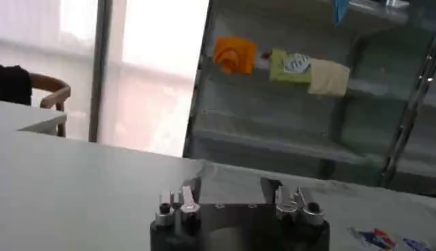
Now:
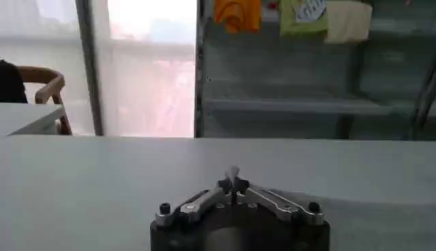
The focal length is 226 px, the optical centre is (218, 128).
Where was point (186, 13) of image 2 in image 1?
[192, 50]
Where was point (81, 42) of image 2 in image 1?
[93, 59]
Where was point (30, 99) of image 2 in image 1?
[35, 104]
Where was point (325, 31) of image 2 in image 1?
[309, 83]
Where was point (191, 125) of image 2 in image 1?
[180, 150]
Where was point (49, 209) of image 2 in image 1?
[41, 190]
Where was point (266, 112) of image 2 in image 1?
[253, 148]
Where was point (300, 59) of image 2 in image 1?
[289, 104]
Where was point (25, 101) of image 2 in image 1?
[30, 105]
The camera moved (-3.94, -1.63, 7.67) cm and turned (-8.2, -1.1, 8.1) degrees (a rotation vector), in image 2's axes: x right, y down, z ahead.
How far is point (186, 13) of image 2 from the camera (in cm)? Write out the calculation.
Match in image 1: (192, 50)
Lens distortion: small
Without the rotation = (192, 50) rotated by (8.2, 1.1, -8.1) degrees = (181, 17)
Disparity in x = 181 - 186 = -5 px, too small to triangulate
Depth by eye: about 135.3 cm
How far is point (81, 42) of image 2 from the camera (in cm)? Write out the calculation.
Match in image 1: (93, 59)
Lens distortion: small
Without the rotation = (93, 59) rotated by (8.2, 1.1, -8.1) degrees = (81, 42)
Disparity in x = 81 - 81 = 0 px, too small to triangulate
Depth by eye: about 141.7 cm
